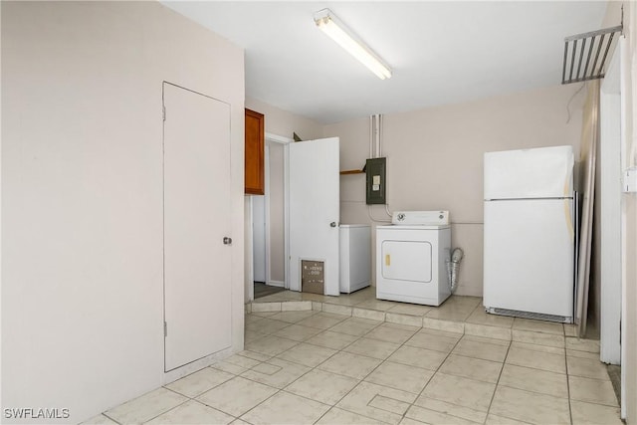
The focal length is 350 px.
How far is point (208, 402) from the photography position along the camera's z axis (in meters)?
2.17

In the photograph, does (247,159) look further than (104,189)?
Yes

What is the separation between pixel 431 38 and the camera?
2.89 m

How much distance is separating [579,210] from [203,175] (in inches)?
145

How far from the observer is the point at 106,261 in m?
2.08

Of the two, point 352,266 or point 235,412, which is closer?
point 235,412

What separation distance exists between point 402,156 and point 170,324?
3.67 m

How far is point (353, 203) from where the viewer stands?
5.34 meters

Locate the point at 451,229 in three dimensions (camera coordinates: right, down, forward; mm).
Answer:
(1714, 218, 4559)

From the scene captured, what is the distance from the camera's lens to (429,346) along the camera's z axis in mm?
3072

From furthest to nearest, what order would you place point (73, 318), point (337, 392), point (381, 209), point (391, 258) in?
point (381, 209)
point (391, 258)
point (337, 392)
point (73, 318)

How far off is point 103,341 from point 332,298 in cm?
285

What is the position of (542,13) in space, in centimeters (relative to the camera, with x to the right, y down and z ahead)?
(161, -143, 253)

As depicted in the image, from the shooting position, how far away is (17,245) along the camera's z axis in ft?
5.68

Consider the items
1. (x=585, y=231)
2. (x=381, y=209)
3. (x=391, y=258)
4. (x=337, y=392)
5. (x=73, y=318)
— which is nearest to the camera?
(x=73, y=318)

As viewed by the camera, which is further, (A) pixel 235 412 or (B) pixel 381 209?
(B) pixel 381 209

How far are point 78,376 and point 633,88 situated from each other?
10.5 feet

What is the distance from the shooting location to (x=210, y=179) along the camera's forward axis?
2.73 meters

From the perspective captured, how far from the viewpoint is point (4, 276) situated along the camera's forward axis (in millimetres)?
1689

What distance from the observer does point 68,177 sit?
192 centimetres

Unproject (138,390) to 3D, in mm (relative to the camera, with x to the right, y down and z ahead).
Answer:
(-1139, 1129, 2240)

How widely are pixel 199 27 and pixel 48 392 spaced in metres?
2.51

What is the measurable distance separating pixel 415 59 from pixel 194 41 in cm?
194
